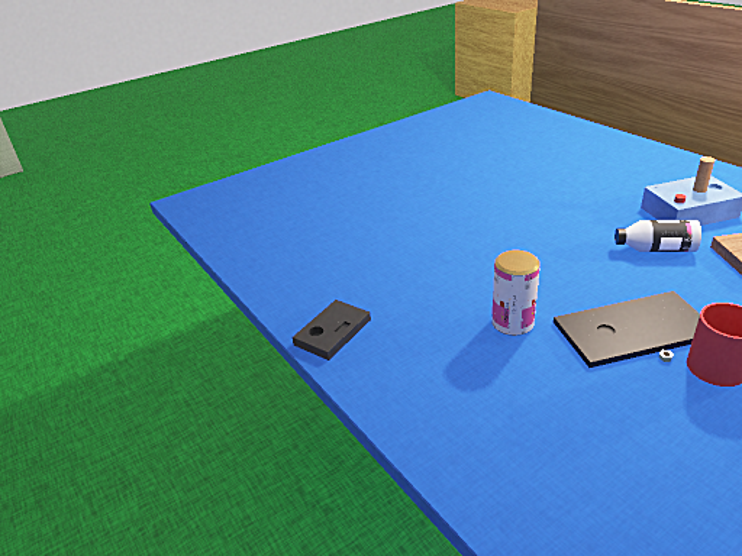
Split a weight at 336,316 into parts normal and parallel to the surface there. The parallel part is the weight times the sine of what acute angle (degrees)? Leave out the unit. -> 1
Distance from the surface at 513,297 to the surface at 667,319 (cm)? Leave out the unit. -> 25.0
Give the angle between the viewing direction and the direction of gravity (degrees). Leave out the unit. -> 55
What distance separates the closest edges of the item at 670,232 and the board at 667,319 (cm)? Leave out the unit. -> 11.5
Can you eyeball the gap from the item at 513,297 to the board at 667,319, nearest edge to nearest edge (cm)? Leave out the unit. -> 3.0
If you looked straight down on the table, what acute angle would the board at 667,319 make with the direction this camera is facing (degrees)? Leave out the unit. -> 79
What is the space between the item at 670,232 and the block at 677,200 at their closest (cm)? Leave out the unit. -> 3.6
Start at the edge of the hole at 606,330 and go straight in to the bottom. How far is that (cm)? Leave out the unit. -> 0.4
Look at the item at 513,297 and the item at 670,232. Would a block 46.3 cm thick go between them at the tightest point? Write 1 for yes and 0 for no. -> 0
